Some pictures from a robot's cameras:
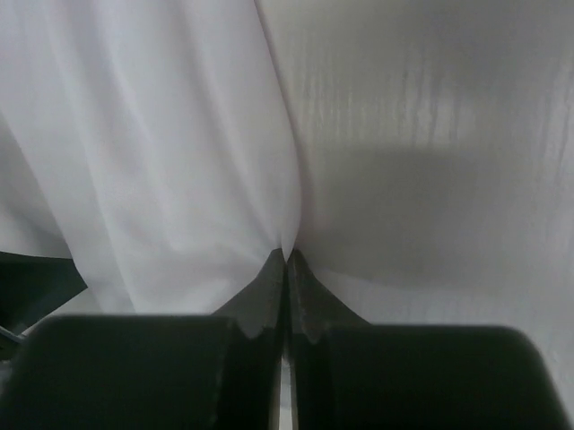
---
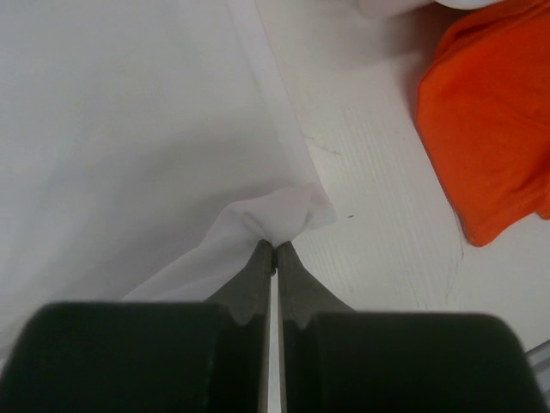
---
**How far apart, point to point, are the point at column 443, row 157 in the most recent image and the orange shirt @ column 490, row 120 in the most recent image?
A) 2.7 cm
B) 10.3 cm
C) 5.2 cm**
C

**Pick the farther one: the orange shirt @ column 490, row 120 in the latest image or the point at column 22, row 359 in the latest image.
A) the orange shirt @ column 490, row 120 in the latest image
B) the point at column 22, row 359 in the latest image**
A

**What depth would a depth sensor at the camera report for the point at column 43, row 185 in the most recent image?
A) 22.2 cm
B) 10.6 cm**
A

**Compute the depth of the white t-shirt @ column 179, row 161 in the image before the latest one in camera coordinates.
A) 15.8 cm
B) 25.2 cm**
A

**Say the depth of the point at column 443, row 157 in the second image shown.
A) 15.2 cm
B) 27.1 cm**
B

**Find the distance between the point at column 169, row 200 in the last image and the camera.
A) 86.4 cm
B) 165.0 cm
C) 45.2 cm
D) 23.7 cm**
D

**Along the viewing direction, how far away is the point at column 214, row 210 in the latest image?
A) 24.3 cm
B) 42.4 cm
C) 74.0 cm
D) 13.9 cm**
A

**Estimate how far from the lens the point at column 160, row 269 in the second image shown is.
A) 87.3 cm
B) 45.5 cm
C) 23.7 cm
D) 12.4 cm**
C

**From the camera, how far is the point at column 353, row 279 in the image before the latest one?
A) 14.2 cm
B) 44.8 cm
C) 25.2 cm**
A

